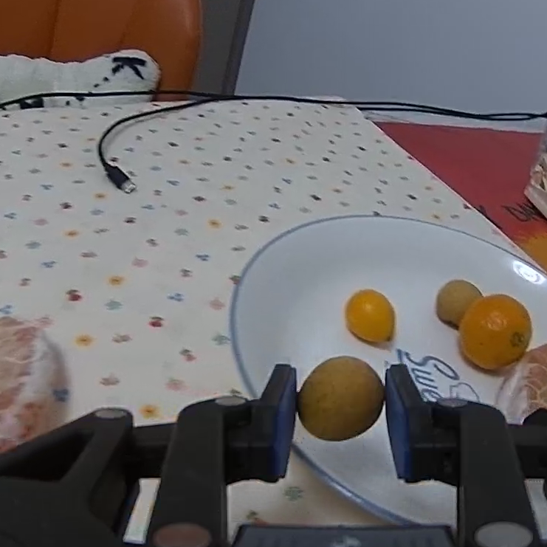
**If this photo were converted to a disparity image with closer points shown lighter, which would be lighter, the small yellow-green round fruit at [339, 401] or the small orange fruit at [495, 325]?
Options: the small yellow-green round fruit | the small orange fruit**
the small yellow-green round fruit

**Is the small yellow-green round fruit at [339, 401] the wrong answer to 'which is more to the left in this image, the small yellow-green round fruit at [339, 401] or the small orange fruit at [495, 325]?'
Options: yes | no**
no

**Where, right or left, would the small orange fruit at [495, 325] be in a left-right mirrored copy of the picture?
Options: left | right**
left

